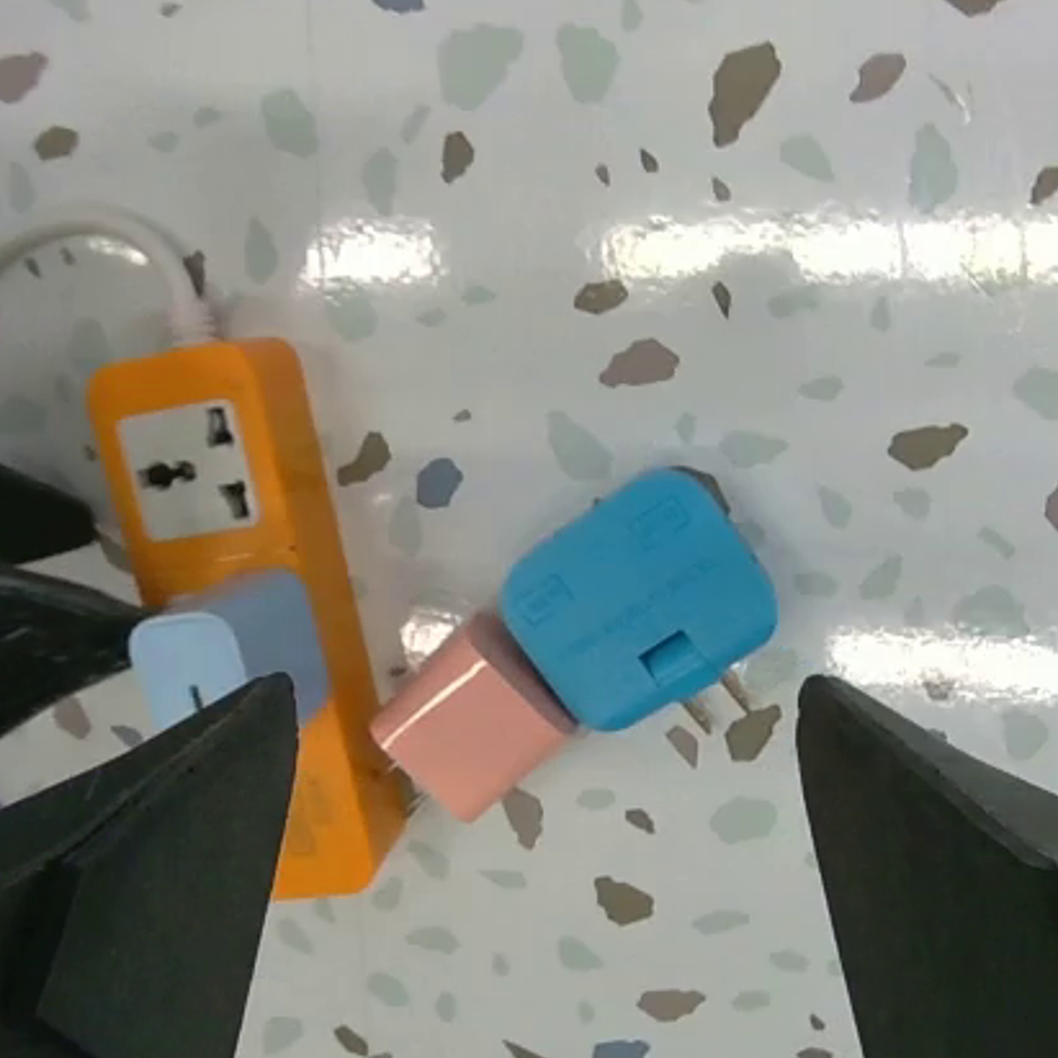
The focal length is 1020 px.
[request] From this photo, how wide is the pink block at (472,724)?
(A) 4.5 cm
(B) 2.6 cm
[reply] A
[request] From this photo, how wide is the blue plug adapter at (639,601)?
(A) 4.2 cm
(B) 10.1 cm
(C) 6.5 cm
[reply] C
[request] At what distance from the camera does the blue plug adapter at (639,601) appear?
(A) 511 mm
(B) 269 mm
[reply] B
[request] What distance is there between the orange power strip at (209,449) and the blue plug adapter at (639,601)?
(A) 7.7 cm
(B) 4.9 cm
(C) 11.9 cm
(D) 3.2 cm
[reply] C
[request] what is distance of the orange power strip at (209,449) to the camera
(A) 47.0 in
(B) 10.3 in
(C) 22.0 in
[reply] B
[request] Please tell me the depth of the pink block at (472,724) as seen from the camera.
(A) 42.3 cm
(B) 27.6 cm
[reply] B
